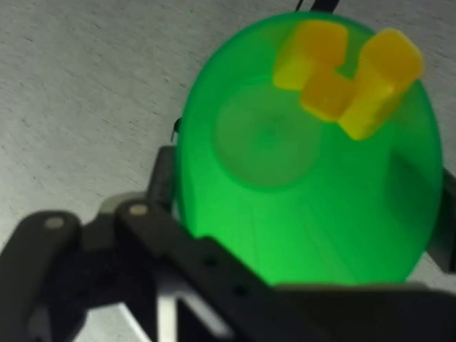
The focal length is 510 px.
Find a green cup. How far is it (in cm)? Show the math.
Pixel: (351, 225)
Opposite edges: (177, 148), (440, 148)
Span in pixels = 440 - 177 = 263 px
True span ≈ 7.3 cm
Distance = focal length · true span / span in pixels = 510 · 7.3 / 263 = 14.2 cm
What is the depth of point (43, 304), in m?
0.09
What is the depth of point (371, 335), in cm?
8.5
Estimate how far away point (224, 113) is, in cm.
16.2
